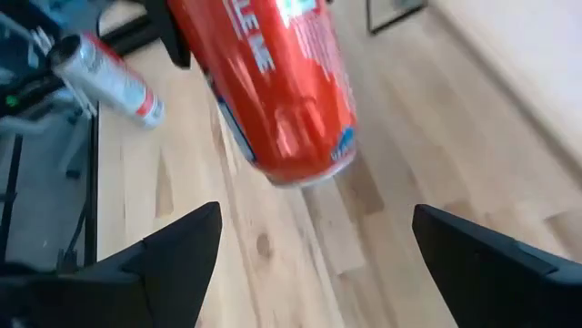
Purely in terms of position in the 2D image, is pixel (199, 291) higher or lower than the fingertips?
lower
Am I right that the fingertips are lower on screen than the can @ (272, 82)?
yes
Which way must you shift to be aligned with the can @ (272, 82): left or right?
left
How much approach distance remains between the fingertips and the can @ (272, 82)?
2.8 cm
